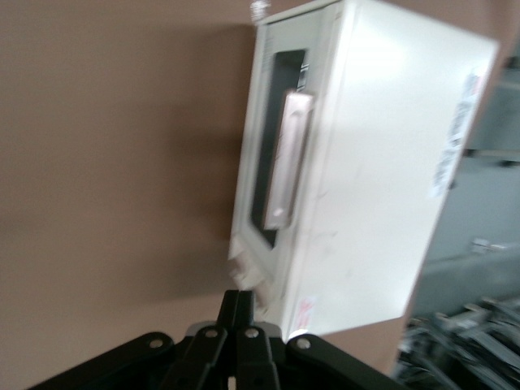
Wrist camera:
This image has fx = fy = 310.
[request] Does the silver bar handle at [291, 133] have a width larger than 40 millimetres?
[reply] nope
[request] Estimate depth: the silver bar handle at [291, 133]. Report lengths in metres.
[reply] about 0.284 metres
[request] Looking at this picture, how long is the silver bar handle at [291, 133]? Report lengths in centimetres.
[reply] about 13.2 centimetres
